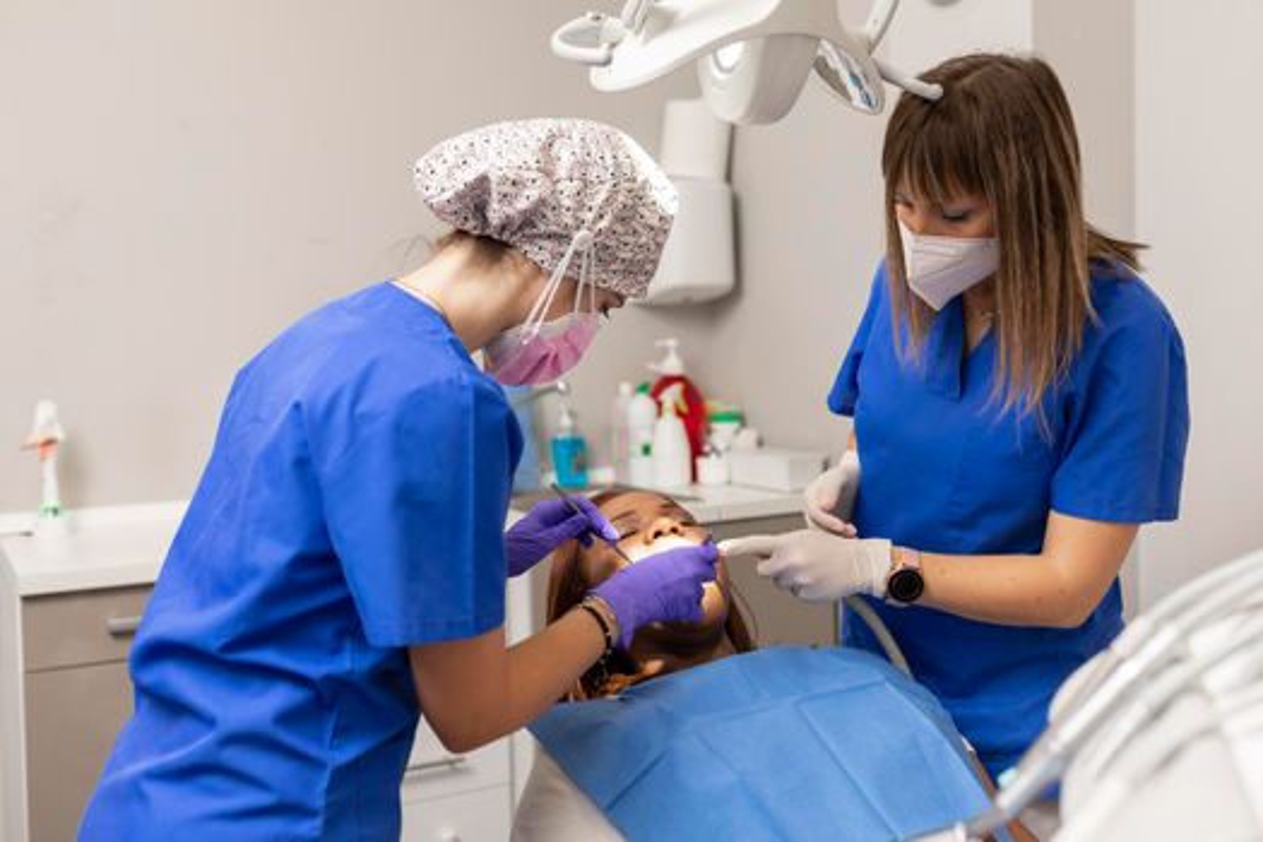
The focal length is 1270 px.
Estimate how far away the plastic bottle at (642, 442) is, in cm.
285.0
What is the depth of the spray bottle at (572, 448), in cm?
285.7
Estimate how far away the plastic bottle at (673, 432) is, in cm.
279.9
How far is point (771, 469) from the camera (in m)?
2.627
